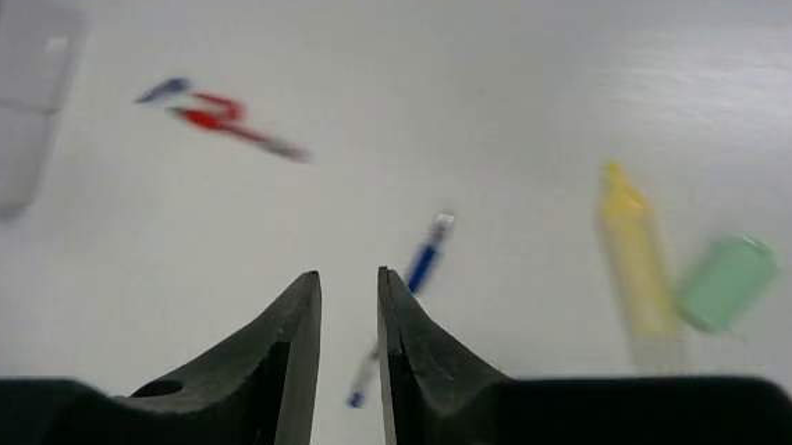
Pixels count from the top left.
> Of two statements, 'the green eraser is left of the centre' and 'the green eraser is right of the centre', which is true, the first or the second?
The second.
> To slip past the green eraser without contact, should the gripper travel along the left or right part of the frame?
Left.
